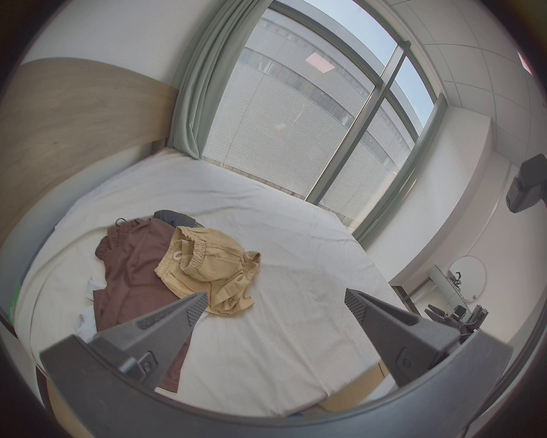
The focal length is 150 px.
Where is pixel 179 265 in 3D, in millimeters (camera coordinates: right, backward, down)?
(-240, -333, 118)

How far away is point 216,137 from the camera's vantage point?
3.900 feet

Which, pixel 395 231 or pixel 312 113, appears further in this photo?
pixel 395 231

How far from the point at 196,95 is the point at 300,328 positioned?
1437 mm

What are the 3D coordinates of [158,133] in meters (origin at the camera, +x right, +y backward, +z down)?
(-0.814, -0.791, -0.615)

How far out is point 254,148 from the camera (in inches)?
52.12

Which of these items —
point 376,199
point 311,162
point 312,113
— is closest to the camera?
point 312,113

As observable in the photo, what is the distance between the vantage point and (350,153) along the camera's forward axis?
1.398m

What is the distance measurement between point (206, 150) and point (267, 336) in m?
1.443

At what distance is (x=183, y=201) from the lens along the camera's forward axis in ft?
1.969

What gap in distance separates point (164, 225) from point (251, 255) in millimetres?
307

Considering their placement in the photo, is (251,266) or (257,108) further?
(257,108)

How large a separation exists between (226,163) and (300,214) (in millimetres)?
853

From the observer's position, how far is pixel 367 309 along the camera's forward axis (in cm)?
6.6

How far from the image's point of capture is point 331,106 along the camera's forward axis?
1.211m

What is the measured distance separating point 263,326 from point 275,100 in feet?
5.141

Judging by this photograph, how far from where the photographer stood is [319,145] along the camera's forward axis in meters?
1.434

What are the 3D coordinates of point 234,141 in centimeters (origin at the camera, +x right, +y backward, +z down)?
(-36.1, -124.6, -72.6)

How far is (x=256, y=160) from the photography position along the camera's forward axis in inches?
54.89

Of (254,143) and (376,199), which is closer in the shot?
(254,143)

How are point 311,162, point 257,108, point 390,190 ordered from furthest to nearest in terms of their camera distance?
point 390,190 → point 311,162 → point 257,108

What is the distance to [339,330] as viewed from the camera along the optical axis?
0.447 meters

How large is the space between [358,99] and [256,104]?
1.113 metres
